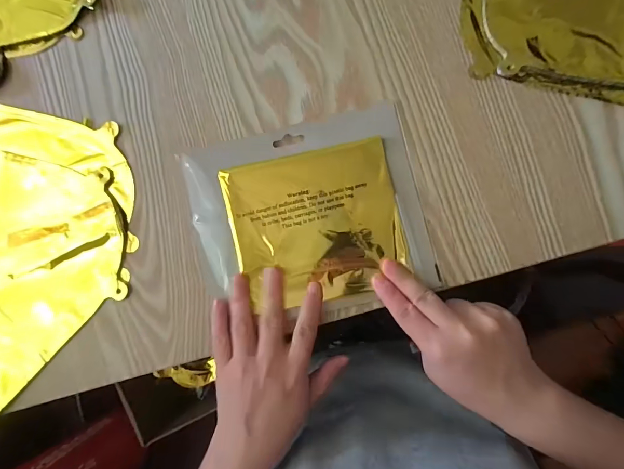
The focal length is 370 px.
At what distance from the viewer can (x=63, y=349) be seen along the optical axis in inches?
13.01

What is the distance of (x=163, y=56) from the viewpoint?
34.5 centimetres

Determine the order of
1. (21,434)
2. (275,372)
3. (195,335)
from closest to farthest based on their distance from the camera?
1. (275,372)
2. (195,335)
3. (21,434)

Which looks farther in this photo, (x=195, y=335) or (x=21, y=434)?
(x=21, y=434)

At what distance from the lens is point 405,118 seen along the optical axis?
318 millimetres

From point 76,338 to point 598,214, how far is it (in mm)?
462

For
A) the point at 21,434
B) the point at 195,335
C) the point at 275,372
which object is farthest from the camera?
the point at 21,434

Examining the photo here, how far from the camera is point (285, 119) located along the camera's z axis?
32.9 centimetres

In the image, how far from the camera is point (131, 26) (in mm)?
350

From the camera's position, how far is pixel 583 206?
0.983ft

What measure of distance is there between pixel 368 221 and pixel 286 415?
0.553 ft

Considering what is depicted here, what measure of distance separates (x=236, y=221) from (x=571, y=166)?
28.5 cm

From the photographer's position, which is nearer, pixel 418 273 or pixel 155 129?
pixel 418 273

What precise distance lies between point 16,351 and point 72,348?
0.243 ft

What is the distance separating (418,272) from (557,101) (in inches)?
7.29

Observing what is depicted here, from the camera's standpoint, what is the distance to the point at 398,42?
0.325 meters

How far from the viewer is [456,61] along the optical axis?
0.318m

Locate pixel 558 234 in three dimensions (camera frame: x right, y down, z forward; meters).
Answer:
(0.203, 0.000, 0.300)

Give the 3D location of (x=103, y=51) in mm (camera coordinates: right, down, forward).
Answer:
(-200, -175, 350)

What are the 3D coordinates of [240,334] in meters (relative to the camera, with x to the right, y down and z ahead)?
(-0.060, 0.082, 0.303)

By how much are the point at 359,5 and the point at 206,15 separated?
0.143 m

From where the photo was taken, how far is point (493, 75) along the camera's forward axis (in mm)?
314
